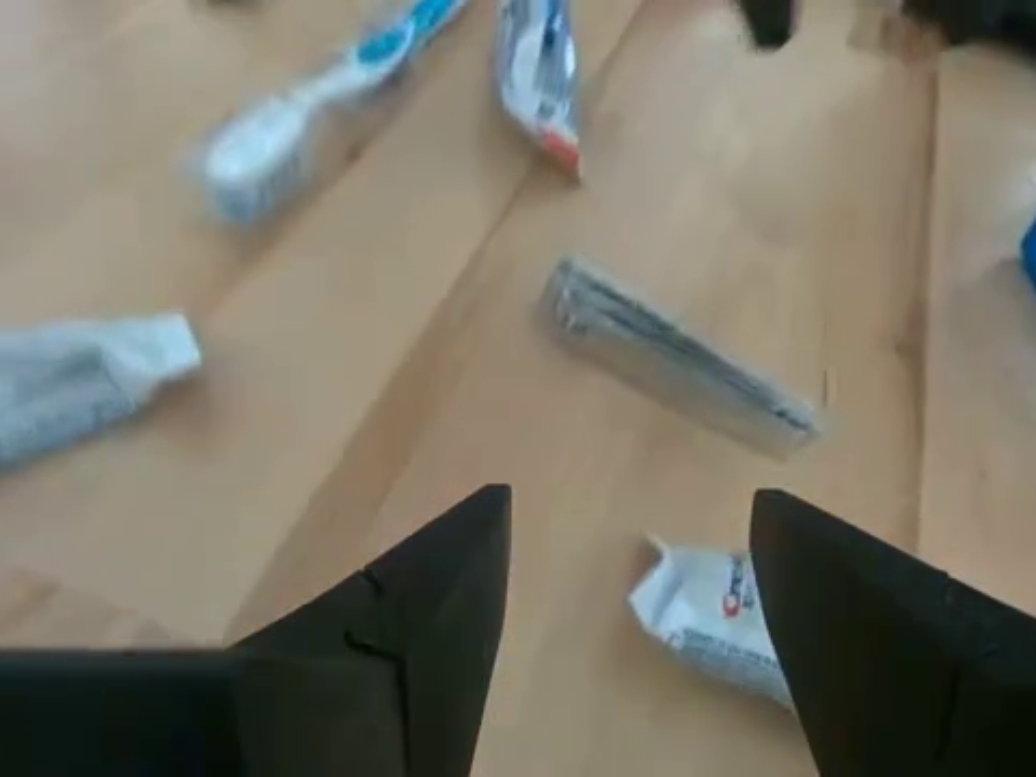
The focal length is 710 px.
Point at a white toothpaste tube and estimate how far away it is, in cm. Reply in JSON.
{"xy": [3, 391], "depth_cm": 13.5}
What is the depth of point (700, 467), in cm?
18.0
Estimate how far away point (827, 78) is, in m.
0.305
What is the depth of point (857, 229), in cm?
24.9
